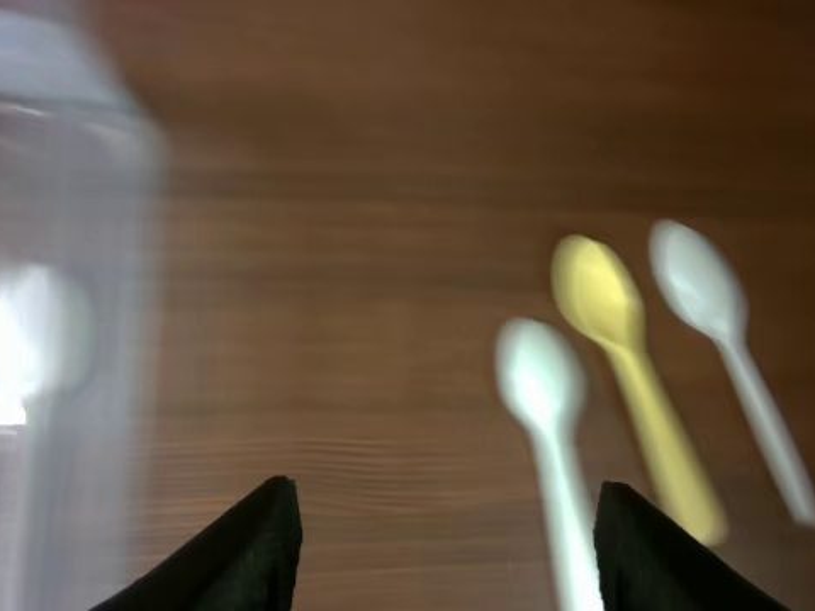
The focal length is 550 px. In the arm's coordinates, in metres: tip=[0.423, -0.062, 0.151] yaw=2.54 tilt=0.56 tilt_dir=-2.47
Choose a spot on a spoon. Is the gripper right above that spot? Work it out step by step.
Spoon: pixel (695, 277)
Where the gripper would land: (383, 413)
Offset right in the picture: about 0.159 m
Offset up in the picture: about 0.068 m
Picture right, in the arm's axes = (cos(yaw), sin(yaw)) = (cos(2.54), sin(2.54)) = (-0.824, 0.566)
Picture up, in the arm's axes = (-sin(yaw), cos(yaw)) = (-0.566, -0.824)
Move = offset right * picture right + offset up * picture up = 0.159 * (-0.824, 0.566) + 0.068 * (-0.566, -0.824) = (-0.170, 0.034) m
New position = tip + move = (0.423, -0.062) + (-0.170, 0.034) = (0.253, -0.028) m
Distance to move = sqrt((-0.170)^2 + 0.034^2) = 0.173 m
Lined up (within 0.02 m)? 0.173 >= 0.02, so no
